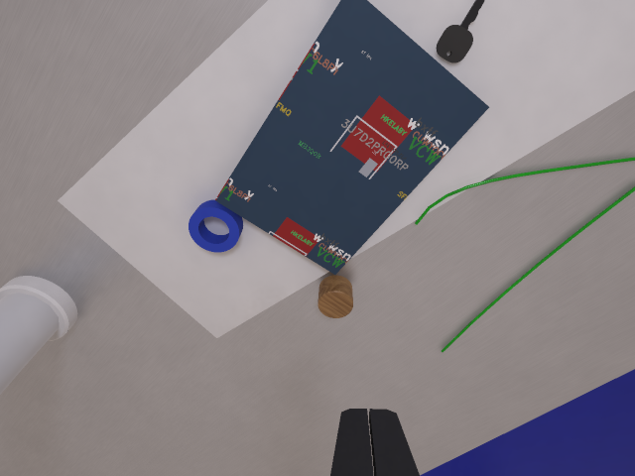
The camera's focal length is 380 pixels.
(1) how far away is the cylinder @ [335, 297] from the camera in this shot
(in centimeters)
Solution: 41.1 centimeters
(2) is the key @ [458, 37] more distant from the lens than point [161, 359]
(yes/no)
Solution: No
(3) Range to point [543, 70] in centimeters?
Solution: 32.0 centimeters
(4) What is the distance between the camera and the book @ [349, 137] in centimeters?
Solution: 34.0 centimeters
